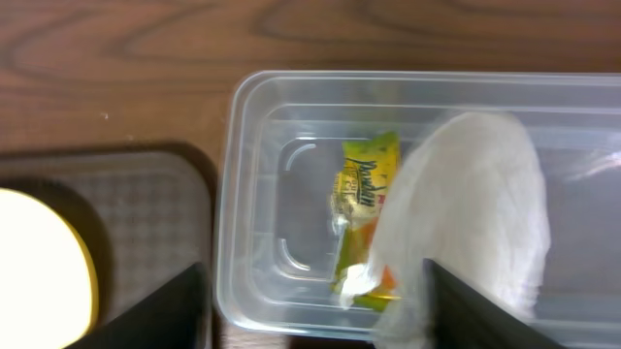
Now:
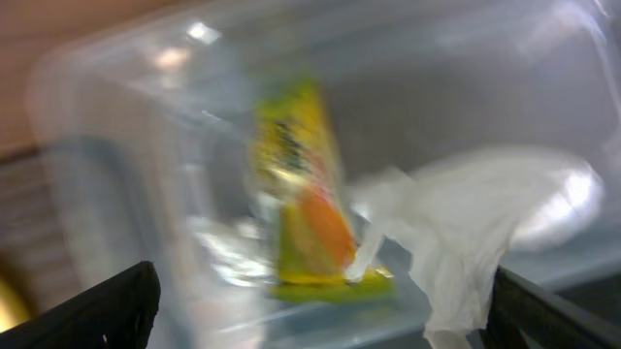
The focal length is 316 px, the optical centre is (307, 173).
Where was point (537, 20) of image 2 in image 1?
[571, 138]
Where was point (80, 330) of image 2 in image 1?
on the gripper
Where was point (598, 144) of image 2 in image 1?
[610, 255]
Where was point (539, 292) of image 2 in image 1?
on the gripper
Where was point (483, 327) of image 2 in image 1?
on the gripper
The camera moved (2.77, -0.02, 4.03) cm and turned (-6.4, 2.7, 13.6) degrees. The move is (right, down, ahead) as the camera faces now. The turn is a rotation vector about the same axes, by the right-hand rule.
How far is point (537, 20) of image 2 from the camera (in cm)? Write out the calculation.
Match in image 1: (571, 138)
Lens distortion: small
Without the rotation = (571, 138) rotated by (6.4, -2.7, -13.6) degrees = (535, 44)
Parallax in y = 44 - 20 = 24 px
Pixels from centre = 44 - 173 = -129 px
Depth = (focal length * move down - pixels from centre * move ahead) / parallax = (316 * (-0.02) - (-129) * 4.03) / 24 = (-6.32 - (-519.87)) / 24 = 513.55 / 24 = 21.4 cm
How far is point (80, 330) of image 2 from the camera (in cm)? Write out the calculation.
Match in image 1: it moves with the camera, so can't triangulate
Depth by eye ~ 6.5 cm
